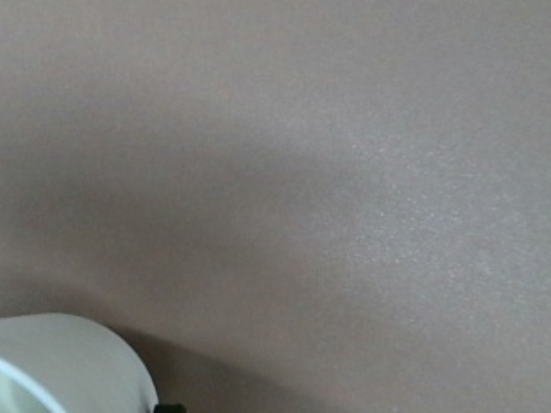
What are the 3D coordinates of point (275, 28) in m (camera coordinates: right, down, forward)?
(0.000, -0.050, 0.190)

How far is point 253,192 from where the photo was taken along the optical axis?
190 mm

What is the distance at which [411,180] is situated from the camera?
0.19 meters

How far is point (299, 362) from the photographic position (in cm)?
19.0

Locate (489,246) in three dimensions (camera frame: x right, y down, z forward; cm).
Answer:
(5.8, 1.1, 19.1)

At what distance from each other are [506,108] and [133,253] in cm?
11.1

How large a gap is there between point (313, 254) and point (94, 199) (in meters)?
0.07

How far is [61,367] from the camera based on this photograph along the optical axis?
0.405 feet

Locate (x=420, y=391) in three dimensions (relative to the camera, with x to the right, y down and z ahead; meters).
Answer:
(0.039, 0.051, 0.191)

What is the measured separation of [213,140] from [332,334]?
0.209ft

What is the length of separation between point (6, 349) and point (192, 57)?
0.342 ft

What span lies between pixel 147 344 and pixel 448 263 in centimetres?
8.7

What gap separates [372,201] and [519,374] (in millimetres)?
61

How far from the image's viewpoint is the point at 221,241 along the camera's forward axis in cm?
19.0

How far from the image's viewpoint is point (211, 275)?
0.19 m

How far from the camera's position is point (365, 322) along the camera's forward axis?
19.1cm

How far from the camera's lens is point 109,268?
18.9 cm

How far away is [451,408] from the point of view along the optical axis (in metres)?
0.19
